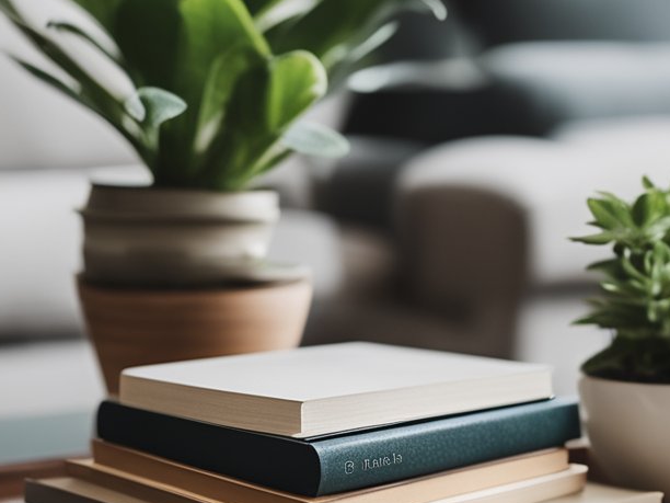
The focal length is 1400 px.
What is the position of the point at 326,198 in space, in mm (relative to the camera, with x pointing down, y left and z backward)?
(-102, 15, -2738)

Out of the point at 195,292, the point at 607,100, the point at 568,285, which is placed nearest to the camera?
the point at 195,292

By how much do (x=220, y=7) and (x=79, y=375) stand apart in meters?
1.27

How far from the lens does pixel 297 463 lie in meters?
0.53

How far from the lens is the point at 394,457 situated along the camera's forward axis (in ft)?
1.80

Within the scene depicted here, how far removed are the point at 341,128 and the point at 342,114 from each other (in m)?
0.04

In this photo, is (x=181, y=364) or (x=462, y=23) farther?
(x=462, y=23)

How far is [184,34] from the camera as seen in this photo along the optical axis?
82 centimetres

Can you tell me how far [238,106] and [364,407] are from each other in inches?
12.4

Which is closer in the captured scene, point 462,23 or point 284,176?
point 284,176

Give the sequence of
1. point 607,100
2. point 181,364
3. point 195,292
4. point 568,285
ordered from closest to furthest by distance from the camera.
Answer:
point 181,364 < point 195,292 < point 568,285 < point 607,100

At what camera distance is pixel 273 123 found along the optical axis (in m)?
0.84

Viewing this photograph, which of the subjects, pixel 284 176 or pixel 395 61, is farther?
pixel 395 61

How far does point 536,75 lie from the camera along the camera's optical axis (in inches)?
108

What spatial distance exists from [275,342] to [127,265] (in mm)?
101

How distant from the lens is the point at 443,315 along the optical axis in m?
2.37

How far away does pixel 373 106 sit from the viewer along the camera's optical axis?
2.90 metres

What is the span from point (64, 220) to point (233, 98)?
1.25m

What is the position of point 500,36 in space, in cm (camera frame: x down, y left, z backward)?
(-45, -35, -294)

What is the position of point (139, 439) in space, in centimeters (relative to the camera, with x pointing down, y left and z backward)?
(8, 9, -62)

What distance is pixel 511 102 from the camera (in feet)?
9.01

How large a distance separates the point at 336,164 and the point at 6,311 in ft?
3.02

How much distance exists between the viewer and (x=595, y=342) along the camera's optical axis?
213 centimetres
